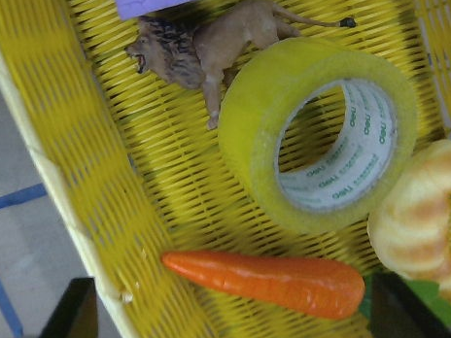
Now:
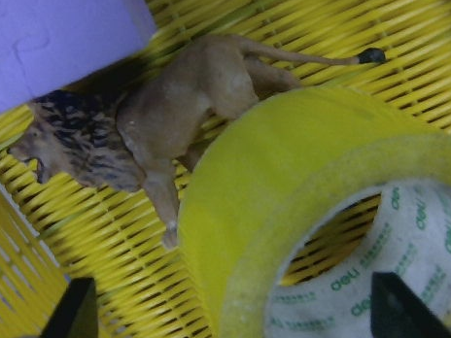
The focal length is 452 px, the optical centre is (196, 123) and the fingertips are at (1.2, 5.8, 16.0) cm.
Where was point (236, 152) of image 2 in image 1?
[266, 61]
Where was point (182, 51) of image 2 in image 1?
[234, 7]
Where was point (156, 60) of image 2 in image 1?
[215, 12]
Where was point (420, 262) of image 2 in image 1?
[364, 155]
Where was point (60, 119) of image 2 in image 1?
[162, 33]
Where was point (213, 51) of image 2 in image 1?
[257, 5]
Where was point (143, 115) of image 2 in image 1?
[210, 37]
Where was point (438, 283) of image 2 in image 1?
[373, 164]
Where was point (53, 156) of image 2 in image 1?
[153, 55]
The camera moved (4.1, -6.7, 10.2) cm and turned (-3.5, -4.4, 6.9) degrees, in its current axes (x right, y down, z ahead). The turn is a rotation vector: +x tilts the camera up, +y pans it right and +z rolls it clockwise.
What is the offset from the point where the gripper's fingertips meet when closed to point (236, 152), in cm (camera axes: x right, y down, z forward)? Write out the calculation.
In image 1: (266, 61)
Lens distortion: small
With the camera's turn undone = (266, 61) rotated by (3.5, 4.4, -6.9) degrees = (293, 21)
Shift in y = 21 - 152 = -131 px
Pixels from centre = 21 - 123 = -102 px
Depth = (focal length * move down - pixels from centre * move ahead) / shift = (452 * (-6.7) - (-102) * 10.2) / (-131) = (-3028.4 - (-1040.4)) / (-131) = -1988 / (-131) = 15.2 cm
Right of the camera = (x - centre x) * depth / focal length = (236 - 196) * 15.2 / 452 = 1.3 cm
Down from the camera = (y - centre y) * depth / focal length = (152 - 123) * 15.2 / 452 = 1.0 cm
Offset = (right, down, depth) - fingertips = (1.3, 1.0, 15.2) - (1.2, 5.8, 16.0) = (0.1, -4.8, -0.8) cm
Between the fingers? no
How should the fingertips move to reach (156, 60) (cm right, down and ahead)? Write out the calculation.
In image 1: (215, 12)
Lens distortion: small
With the camera's turn undone = (215, 12) rotated by (3.5, 4.4, -6.9) degrees = (235, -22)
Shift in y = -22 - 60 = -82 px
Pixels from centre = -22 - 123 = -145 px
Depth = (focal length * move down - pixels from centre * move ahead) / shift = (452 * (-6.7) - (-145) * 10.2) / (-82) = (-3028.4 - (-1479)) / (-82) = -1549.4 / (-82) = 18.9 cm
Right of the camera = (x - centre x) * depth / focal length = (156 - 196) * 18.9 / 452 = -1.7 cm
Down from the camera = (y - centre y) * depth / focal length = (60 - 123) * 18.9 / 452 = -2.6 cm
Offset = (right, down, depth) - fingertips = (-1.7, -2.6, 18.9) - (1.2, 5.8, 16.0) = (-2.9, -8.4, 2.9) cm
Between the fingers? no
